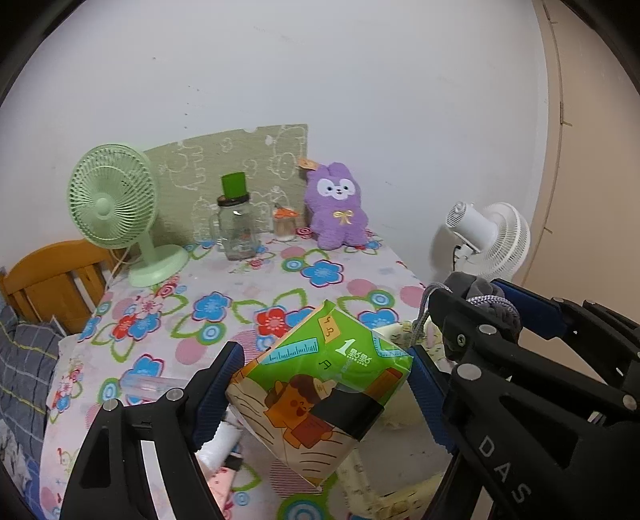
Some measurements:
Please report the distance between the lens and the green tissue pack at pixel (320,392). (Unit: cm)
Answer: Roughly 9 cm.
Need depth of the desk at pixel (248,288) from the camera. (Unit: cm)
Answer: Roughly 44 cm.
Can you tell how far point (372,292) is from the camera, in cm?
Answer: Roughly 43 cm.
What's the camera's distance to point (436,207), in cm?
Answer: Roughly 73 cm.
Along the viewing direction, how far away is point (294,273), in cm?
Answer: Roughly 48 cm.
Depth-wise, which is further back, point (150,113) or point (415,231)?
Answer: Point (415,231).
